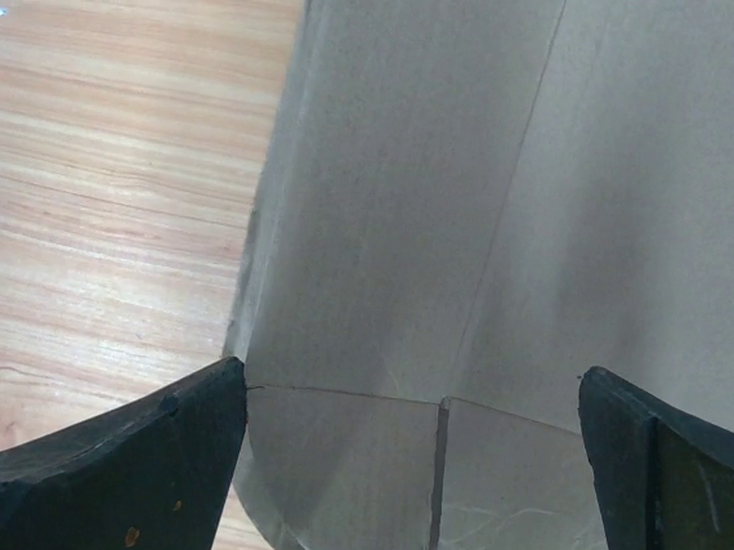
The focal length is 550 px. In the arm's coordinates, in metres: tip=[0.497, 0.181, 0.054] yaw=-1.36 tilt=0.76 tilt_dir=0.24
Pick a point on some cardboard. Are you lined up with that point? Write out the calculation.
Cardboard: pixel (654, 189)
Going straight down, the gripper lands at: (418, 356)
Offset right in the picture ≈ 0.070 m
Offset up in the picture ≈ 0.049 m
Picture right, in the arm's axes = (cos(yaw), sin(yaw)) = (cos(-1.36), sin(-1.36)) = (0.209, -0.978)
Picture up, in the arm's axes = (-sin(yaw), cos(yaw)) = (0.978, 0.209)
Move = offset right × picture right + offset up × picture up = 0.070 × (0.209, -0.978) + 0.049 × (0.978, 0.209) = (0.063, -0.058) m
New position = tip + move = (0.497, 0.181) + (0.063, -0.058) = (0.560, 0.123) m
Length of the move = √(0.063² + (-0.058)²) = 0.086 m
Lined up (within 0.02 m)? 0.086 ≥ 0.02, so no
